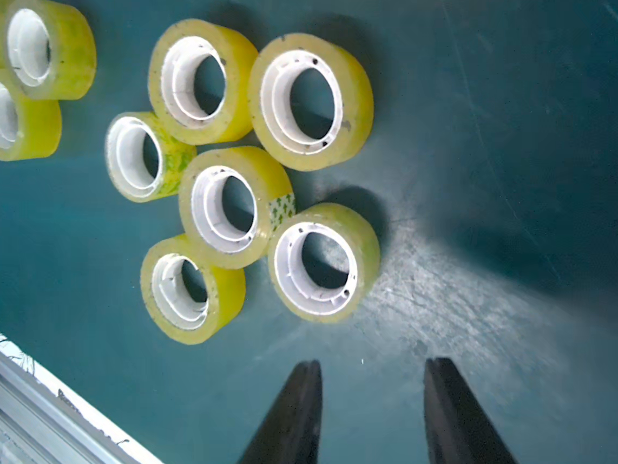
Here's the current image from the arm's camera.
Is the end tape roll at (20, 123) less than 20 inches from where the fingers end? yes
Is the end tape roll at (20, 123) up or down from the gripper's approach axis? up
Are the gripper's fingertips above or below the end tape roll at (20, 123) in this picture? below
